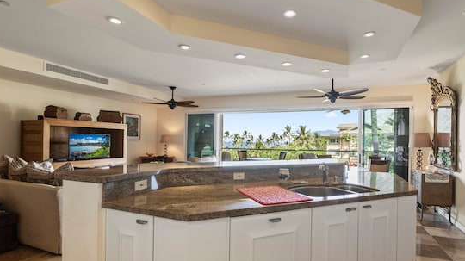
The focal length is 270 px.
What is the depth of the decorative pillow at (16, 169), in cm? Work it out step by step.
Edge pixels: (18, 157), (18, 180)
Real size ~ 30.0 cm
Size in pixels = 180 - 157 = 23 px
Depth = focal length * real size / size in pixels = 270 * 30.0 / 23 = 352.2 cm
